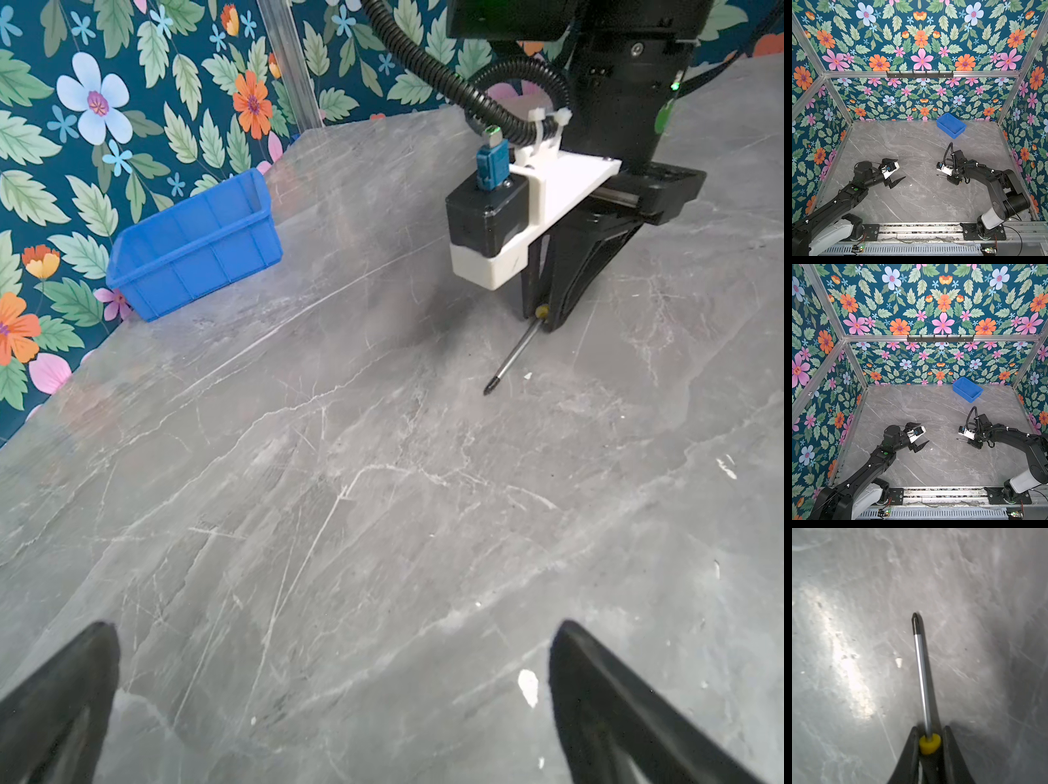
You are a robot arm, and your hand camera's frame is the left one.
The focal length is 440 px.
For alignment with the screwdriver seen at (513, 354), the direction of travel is right.
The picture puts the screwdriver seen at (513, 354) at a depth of 32.3 cm.
